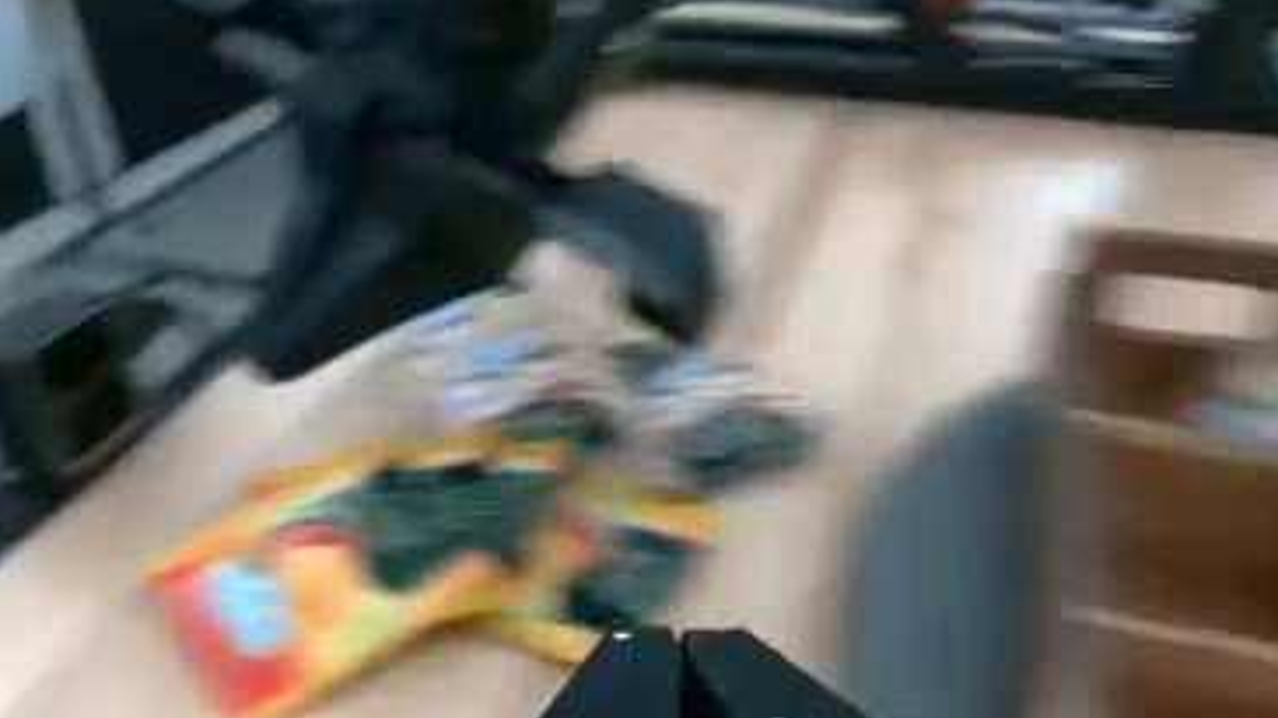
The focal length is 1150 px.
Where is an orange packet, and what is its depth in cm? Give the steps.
Pixel: (365, 555)
Edges: (188, 644), (560, 448)
Size in the image = √((560 − 188)² + (644 − 448)²) = 420 px
True size ≈ 11.6 cm
Depth = focal length × true size / size in the image = 1150 × 11.6 / 420 = 31.8 cm
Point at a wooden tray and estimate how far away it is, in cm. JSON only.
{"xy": [1244, 607], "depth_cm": 27.7}
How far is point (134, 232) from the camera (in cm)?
249.1
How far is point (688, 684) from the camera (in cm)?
9.1
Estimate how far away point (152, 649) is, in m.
0.300
